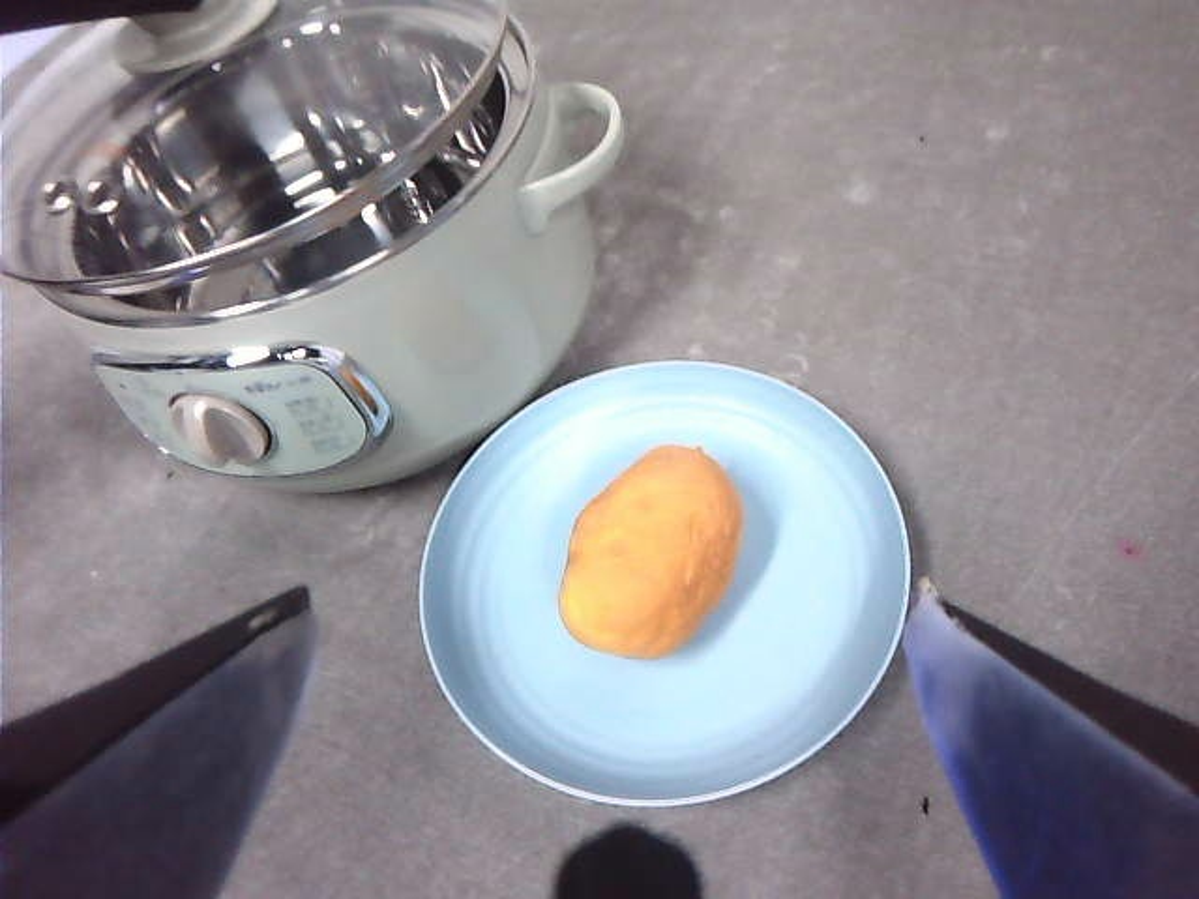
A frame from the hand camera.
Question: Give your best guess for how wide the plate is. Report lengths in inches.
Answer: 7.8 in

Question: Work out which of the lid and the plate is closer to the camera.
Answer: It looks like the plate is nearer.

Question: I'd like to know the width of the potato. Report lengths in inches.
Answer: Approximately 2.5 in.

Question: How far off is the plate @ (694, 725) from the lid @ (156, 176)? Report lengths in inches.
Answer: About 14.9 in apart.

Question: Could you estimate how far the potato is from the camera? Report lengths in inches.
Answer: Approximately 12.2 in.

